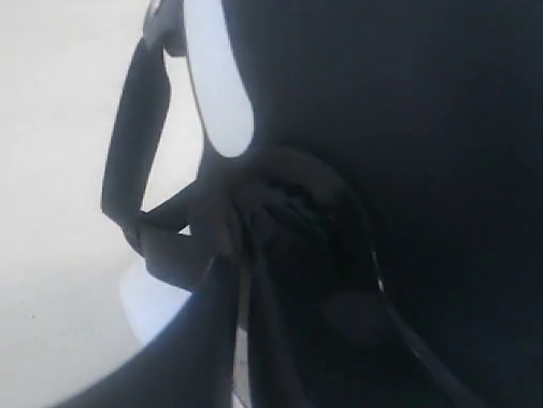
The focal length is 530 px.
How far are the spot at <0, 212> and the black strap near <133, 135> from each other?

262 millimetres.

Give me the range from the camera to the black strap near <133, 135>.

225 millimetres.

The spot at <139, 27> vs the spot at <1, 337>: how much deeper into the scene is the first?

190 millimetres.

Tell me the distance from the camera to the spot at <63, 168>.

466 millimetres.

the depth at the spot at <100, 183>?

470 millimetres.

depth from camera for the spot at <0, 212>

429 millimetres.

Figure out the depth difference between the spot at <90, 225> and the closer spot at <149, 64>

242 millimetres.

